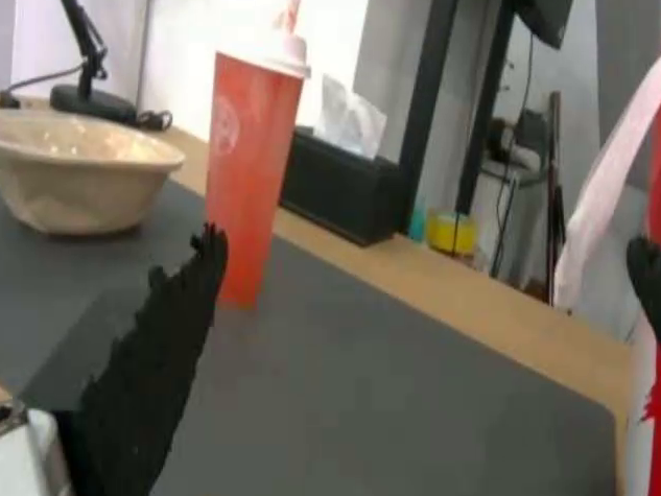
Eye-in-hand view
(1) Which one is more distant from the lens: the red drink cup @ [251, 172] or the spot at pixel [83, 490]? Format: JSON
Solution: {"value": "red drink cup @ [251, 172]"}
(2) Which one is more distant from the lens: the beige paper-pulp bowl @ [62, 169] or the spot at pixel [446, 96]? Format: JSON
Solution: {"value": "spot at pixel [446, 96]"}
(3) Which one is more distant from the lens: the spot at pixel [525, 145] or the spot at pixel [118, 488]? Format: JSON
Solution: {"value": "spot at pixel [525, 145]"}
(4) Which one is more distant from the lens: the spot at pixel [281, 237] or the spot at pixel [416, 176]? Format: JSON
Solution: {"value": "spot at pixel [416, 176]"}
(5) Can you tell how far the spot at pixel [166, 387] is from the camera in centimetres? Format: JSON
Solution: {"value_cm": 10.0}
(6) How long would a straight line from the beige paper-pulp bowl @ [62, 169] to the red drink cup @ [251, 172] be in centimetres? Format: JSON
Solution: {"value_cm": 17.4}
